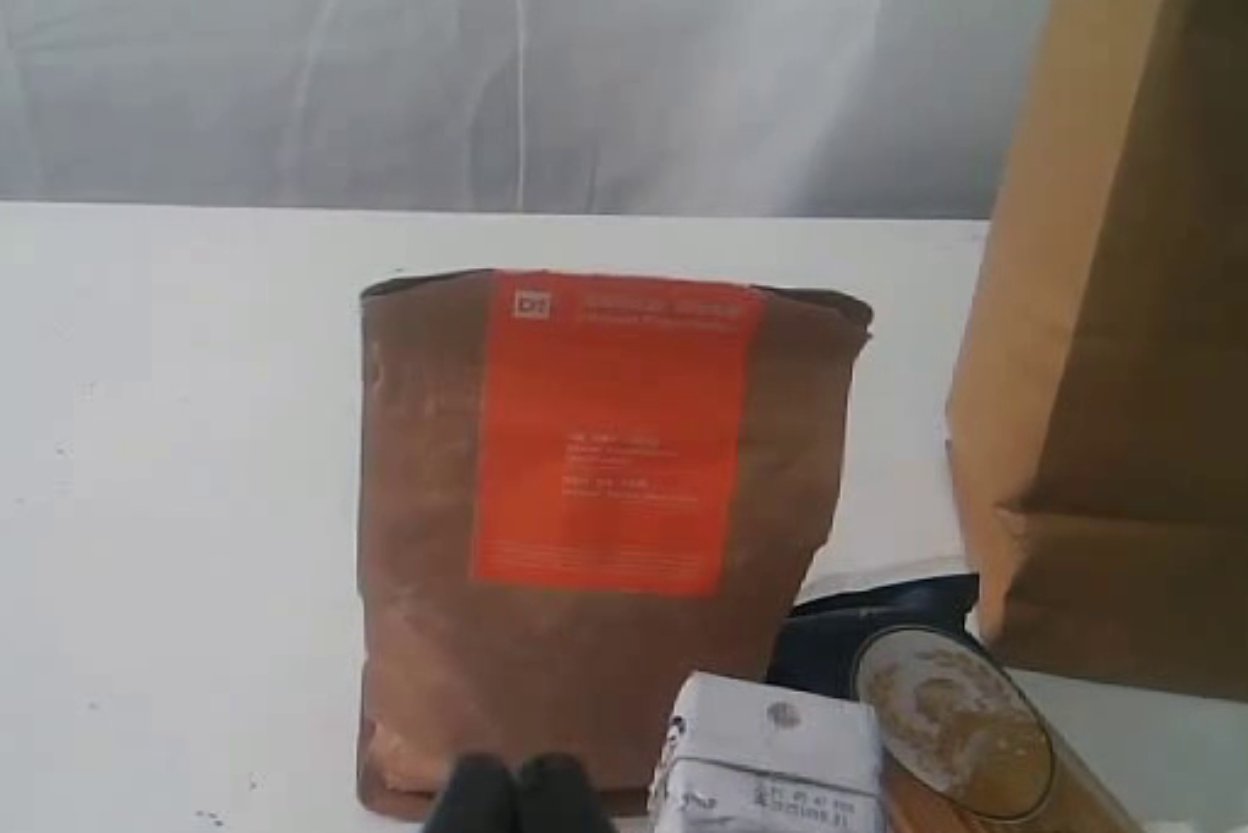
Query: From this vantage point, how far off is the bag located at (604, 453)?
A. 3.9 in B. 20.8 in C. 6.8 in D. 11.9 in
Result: D
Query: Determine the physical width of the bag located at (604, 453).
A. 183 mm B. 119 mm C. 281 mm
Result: B
